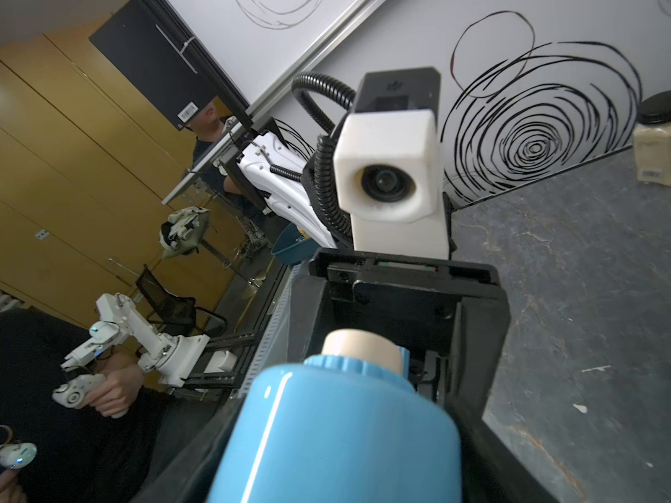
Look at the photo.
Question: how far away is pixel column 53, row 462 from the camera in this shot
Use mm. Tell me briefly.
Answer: Roughly 666 mm from the viewpoint.

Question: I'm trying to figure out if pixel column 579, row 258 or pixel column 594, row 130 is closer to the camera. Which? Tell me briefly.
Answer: pixel column 579, row 258

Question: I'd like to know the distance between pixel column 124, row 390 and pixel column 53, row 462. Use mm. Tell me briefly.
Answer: 177 mm or so.

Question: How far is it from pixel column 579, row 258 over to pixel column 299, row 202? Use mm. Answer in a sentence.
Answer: That's roughly 386 mm.

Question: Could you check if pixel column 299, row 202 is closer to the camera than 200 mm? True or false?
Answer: false

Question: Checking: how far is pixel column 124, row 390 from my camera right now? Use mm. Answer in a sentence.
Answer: It's 736 mm away.

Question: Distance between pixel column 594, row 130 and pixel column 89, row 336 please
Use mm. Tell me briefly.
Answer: About 1298 mm apart.

